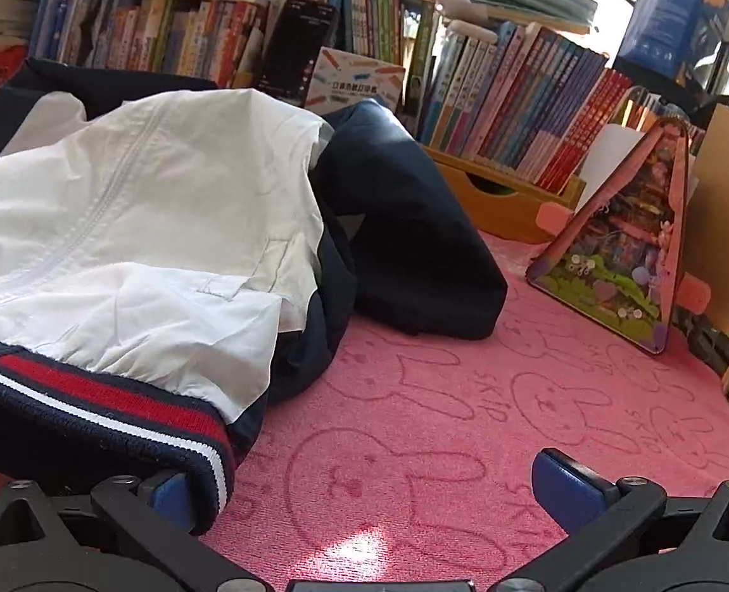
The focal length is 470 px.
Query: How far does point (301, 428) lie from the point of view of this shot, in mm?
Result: 225 mm
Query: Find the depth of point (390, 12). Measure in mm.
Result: 588 mm
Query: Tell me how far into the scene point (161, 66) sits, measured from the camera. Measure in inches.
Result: 23.9 in
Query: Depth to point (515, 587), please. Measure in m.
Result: 0.053 m
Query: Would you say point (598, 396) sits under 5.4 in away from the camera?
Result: No
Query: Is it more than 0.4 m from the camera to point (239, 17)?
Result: Yes
